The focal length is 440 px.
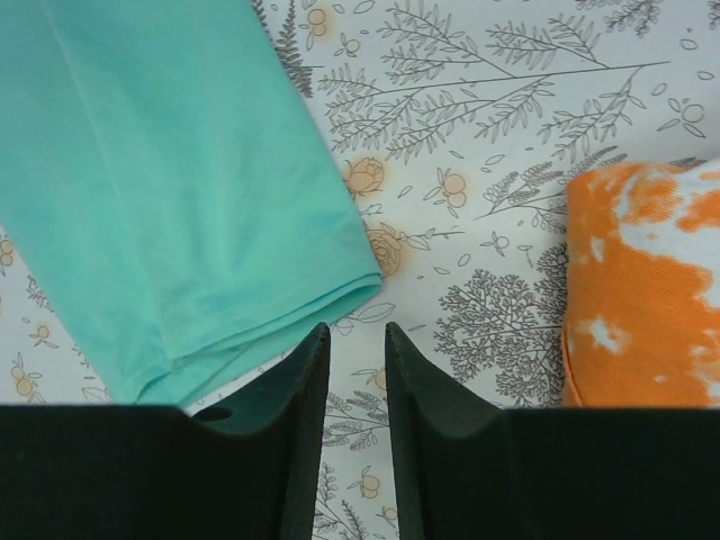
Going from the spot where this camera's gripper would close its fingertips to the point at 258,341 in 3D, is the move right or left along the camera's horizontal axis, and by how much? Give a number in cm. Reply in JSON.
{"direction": "left", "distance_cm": 5.6}

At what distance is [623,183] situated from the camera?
0.522ft

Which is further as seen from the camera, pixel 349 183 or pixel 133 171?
pixel 133 171

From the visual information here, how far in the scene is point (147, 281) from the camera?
258 millimetres

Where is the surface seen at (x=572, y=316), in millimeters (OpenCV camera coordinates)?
(89, 18, 186)

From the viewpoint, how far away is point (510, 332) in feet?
0.713

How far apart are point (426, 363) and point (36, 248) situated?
0.907 ft

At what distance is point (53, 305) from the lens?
27.4 centimetres

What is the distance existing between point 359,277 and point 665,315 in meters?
0.131

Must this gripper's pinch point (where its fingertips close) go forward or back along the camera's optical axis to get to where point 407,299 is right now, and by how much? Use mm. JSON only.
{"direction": "forward", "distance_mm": 77}

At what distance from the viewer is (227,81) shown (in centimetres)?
23.4

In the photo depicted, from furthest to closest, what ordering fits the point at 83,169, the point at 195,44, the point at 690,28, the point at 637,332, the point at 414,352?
1. the point at 83,169
2. the point at 195,44
3. the point at 690,28
4. the point at 637,332
5. the point at 414,352

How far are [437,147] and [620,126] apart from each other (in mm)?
82

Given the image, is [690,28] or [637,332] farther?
[690,28]

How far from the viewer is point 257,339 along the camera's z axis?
0.247 meters

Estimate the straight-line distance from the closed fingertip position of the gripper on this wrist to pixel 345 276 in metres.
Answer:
0.083

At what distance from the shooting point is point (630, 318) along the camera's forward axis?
0.535ft

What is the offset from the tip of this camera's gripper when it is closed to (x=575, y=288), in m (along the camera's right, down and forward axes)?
(0.090, -0.014, 0.032)

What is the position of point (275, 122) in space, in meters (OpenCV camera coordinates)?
(-0.045, -0.080, 0.231)

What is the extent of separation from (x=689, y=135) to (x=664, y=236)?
0.076 metres

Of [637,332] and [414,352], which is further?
[637,332]

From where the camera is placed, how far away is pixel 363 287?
23.0 centimetres

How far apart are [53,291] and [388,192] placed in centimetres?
21.8

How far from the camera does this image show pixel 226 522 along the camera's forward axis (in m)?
0.051

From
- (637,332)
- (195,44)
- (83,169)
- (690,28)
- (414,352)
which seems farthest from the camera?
(83,169)

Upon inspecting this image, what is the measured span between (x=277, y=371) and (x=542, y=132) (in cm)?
17.2

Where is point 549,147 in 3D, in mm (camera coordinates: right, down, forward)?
(88, -59, 205)
